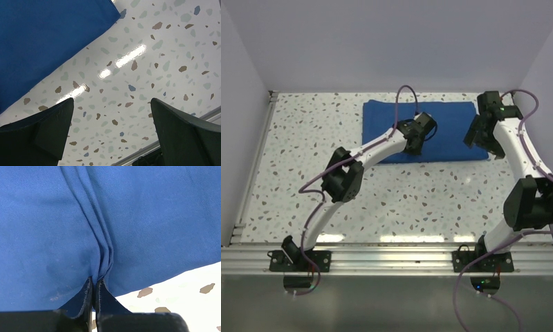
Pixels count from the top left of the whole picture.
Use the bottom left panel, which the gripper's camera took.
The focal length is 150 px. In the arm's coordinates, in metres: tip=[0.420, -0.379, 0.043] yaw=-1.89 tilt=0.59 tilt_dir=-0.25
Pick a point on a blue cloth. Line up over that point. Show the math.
Blue cloth: pixel (39, 221)
Going straight down, the gripper lands at: (98, 274)
Offset right in the picture: about -0.059 m
Offset up in the picture: about 0.057 m
Picture right, in the arm's axes = (cos(yaw), sin(yaw)) = (cos(-1.89), sin(-1.89)) = (-0.314, -0.949)
Picture up, in the arm's axes = (-sin(yaw), cos(yaw)) = (0.949, -0.314)
Move = offset right * picture right + offset up * picture up = -0.059 * (-0.314, -0.949) + 0.057 * (0.949, -0.314) = (0.073, 0.038) m
Target = tip + move = (0.420, -0.379) + (0.073, 0.038) = (0.493, -0.341) m
Distance to move = sqrt(0.073^2 + 0.038^2) = 0.082 m
Lined up before moving (within 0.02 m)? 0.082 >= 0.02, so no
